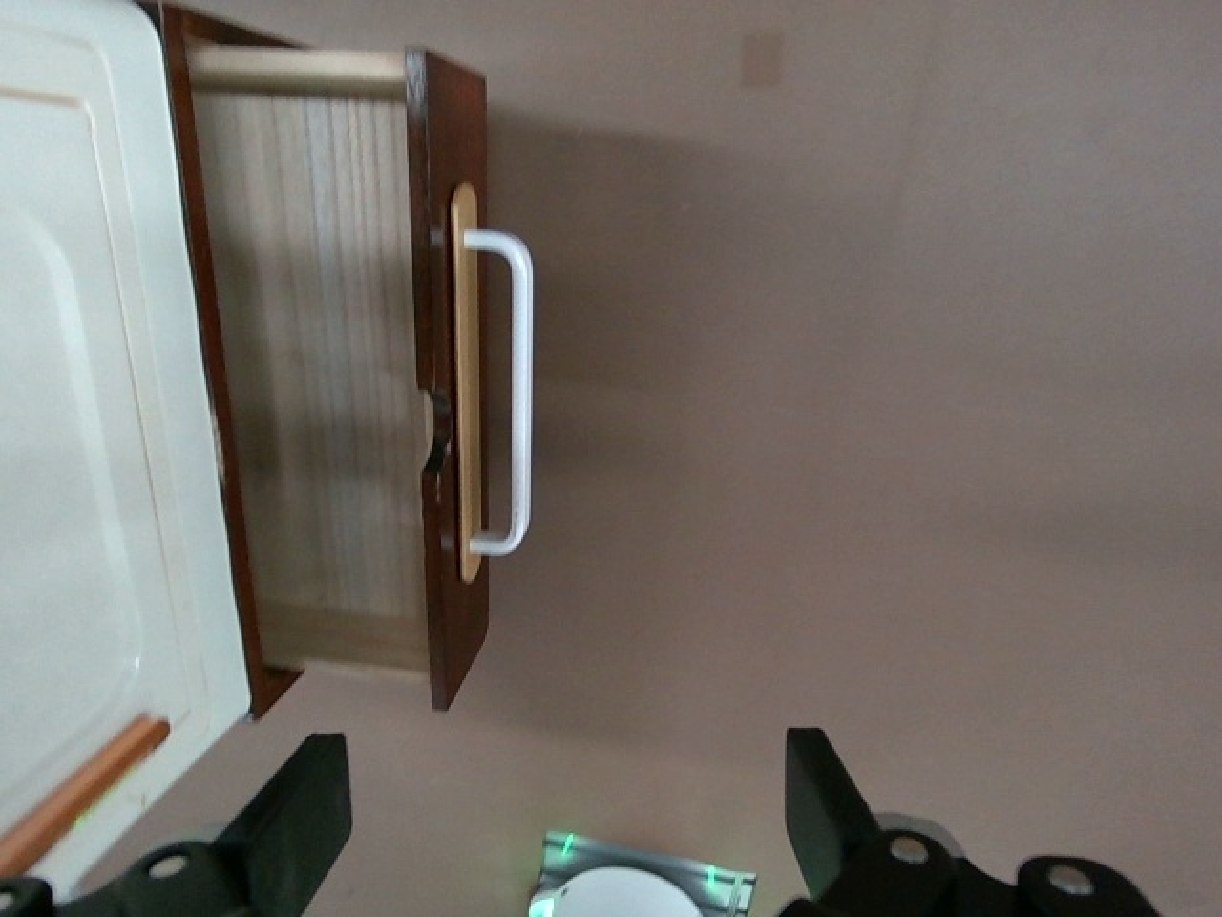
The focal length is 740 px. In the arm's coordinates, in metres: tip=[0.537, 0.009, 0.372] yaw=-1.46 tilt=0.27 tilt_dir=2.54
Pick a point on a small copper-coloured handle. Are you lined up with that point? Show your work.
Small copper-coloured handle: at (77, 791)
Spot straight below the gripper: (693, 350)
Gap right in the picture ≈ -0.213 m
Gap up in the picture ≈ -0.113 m
Picture right, in the arm's axes = (cos(yaw), sin(yaw)) = (cos(-1.46), sin(-1.46)) = (0.111, -0.994)
Picture up, in the arm's axes = (-sin(yaw), cos(yaw)) = (0.994, 0.111)
Move = gap right × picture right + gap up × picture up = -0.213 × (0.111, -0.994) + (-0.113) × (0.994, 0.111) = (-0.136, 0.199) m
Target = tip + move = (0.537, 0.009) + (-0.136, 0.199) = (0.401, 0.208) m
Distance to move = √((-0.136)² + 0.199²) = 0.241 m
Lined up (within 0.02 m)? 0.241 ≥ 0.02, so no
